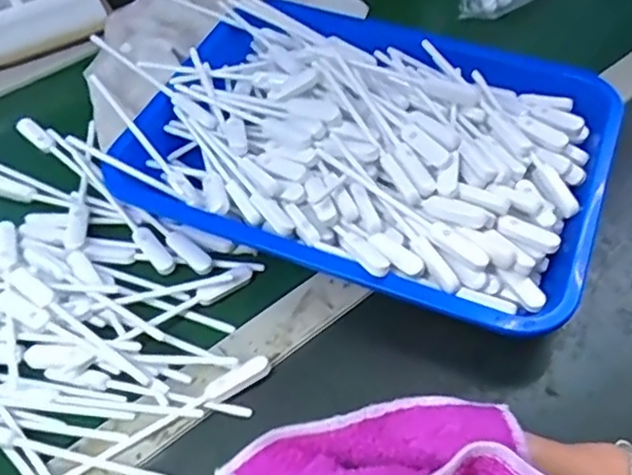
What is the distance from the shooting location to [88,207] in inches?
20.67

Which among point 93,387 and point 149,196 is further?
point 149,196

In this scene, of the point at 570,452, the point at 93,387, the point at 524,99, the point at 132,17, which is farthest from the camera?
the point at 132,17

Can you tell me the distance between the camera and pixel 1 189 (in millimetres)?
549

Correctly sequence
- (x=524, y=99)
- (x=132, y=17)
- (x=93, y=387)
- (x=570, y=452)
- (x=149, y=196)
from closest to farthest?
(x=570, y=452), (x=93, y=387), (x=149, y=196), (x=524, y=99), (x=132, y=17)

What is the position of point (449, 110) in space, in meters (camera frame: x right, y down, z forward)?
(0.105, -0.100, 0.499)

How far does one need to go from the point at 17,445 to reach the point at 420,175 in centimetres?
31.6

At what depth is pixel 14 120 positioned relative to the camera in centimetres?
58.9

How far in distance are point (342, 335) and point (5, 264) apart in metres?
0.255

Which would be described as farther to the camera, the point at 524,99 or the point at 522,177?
the point at 524,99

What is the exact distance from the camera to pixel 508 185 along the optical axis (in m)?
0.461

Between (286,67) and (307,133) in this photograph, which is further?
(286,67)

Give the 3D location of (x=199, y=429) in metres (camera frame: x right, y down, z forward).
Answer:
(-0.075, 0.124, 0.423)

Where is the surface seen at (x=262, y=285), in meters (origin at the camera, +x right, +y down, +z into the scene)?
(-0.040, 0.036, 0.489)

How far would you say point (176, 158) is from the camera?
1.797 feet

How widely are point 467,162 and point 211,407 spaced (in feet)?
0.809

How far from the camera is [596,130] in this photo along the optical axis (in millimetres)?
515

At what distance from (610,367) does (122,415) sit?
1.112 ft

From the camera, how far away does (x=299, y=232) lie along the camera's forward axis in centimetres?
46.0

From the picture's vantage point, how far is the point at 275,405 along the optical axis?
423 millimetres

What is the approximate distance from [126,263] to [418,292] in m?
0.226

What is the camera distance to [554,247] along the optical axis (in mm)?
431

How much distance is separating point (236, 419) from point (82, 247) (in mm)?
185
